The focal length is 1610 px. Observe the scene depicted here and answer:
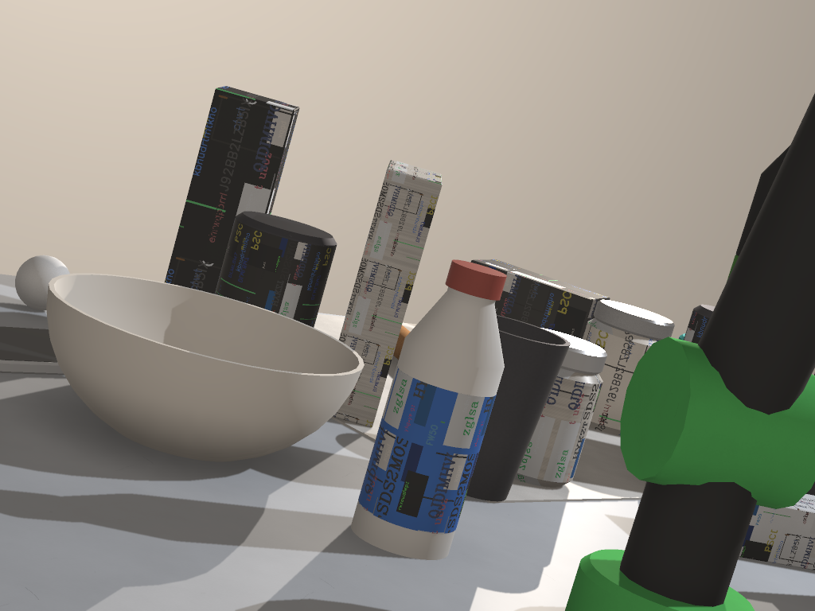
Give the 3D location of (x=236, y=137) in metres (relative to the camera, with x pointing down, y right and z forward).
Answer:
(-0.128, -0.130, 1.222)

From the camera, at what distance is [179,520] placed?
2.603 ft

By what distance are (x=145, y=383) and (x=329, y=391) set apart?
0.10 meters

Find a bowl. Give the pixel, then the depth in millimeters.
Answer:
[189,384], 844 millimeters

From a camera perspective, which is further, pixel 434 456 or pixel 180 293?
pixel 180 293

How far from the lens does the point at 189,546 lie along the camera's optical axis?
76.1cm

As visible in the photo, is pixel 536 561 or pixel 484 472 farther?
pixel 484 472

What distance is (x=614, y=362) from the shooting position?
128.5cm

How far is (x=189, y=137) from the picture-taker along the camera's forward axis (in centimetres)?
494.2

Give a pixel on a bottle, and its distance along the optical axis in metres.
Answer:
(434, 420), 0.827 metres

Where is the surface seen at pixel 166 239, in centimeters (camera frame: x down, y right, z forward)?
(-20.4, -75.0, 499.8)

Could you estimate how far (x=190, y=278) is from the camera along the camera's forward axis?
123.9 centimetres

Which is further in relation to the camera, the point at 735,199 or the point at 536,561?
the point at 735,199

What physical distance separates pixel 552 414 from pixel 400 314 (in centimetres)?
12.2

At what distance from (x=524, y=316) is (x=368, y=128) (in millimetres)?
3758

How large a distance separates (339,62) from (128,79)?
699 mm

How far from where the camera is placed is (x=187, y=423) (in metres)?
0.86

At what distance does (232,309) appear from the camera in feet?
3.34

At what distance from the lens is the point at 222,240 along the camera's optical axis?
1235 millimetres
